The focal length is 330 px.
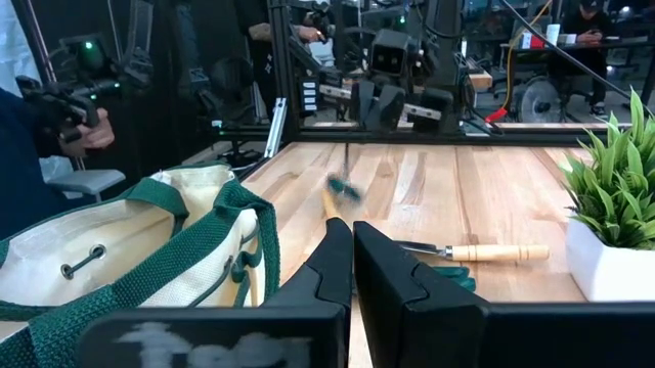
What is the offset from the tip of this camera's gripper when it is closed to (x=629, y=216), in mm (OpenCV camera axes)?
(218, 7, 138)

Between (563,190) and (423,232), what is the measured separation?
245 millimetres

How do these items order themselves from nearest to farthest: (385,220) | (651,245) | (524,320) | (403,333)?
(524,320)
(403,333)
(651,245)
(385,220)

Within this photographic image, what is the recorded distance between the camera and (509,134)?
0.680 meters

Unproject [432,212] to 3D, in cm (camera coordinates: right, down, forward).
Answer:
(14.9, 4.2, 46.2)

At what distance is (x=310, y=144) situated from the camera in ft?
2.562

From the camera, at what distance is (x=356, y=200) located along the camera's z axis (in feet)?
1.672

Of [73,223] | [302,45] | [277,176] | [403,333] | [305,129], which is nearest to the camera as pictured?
[403,333]

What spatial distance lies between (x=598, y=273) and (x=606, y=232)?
0.036 metres

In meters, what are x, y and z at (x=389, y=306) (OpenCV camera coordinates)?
(0.013, 0.025, 0.068)

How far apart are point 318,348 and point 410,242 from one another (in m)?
0.355

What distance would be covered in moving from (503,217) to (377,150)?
12.63 inches

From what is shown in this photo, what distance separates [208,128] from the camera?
0.881m

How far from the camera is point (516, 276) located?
0.332 meters

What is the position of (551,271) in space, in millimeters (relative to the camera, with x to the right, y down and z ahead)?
(229, 91, 335)

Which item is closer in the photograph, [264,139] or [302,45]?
[302,45]

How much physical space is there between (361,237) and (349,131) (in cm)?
71.2

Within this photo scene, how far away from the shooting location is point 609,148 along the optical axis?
0.265 m

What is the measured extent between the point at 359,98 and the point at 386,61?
0.067m

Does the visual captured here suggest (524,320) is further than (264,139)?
No

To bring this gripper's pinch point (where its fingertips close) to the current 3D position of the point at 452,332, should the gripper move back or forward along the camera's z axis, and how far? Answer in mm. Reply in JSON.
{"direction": "back", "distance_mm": 67}

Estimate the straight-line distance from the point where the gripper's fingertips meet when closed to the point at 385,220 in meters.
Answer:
0.351

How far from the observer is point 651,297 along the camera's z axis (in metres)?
0.267

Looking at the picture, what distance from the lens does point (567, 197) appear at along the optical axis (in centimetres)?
46.9

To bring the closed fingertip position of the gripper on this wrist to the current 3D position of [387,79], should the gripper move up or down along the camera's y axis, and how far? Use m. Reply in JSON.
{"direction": "up", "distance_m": 0.151}

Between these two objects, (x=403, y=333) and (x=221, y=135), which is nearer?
(x=403, y=333)

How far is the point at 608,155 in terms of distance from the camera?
0.261 m
